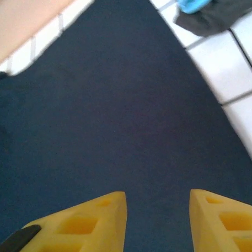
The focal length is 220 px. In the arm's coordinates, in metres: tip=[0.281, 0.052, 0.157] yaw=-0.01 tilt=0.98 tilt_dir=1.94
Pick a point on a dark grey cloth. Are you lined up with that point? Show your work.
Dark grey cloth: at (224, 12)
Where the gripper would land if lowered vertically: (232, 209)
Gap right in the picture ≈ 0.033 m, after correcting for the viewing angle (in raw pixels, the point is left of the landing spot)
Gap up in the picture ≈ 0.217 m
Picture right, in the arm's axes = (cos(yaw), sin(yaw)) = (cos(-0.01), sin(-0.01)) = (1.000, -0.010)
Picture up, in the arm's axes = (-sin(yaw), cos(yaw)) = (0.010, 1.000)
Move = gap right × picture right + gap up × picture up = 0.033 × (1.000, -0.010) + 0.217 × (0.010, 1.000) = (0.035, 0.217) m
Goal = tip + move = (0.281, 0.052) + (0.035, 0.217) = (0.316, 0.269) m
Distance to move = √(0.035² + 0.217²) = 0.220 m
Lined up (within 0.02 m)? 0.220 ≥ 0.02, so no
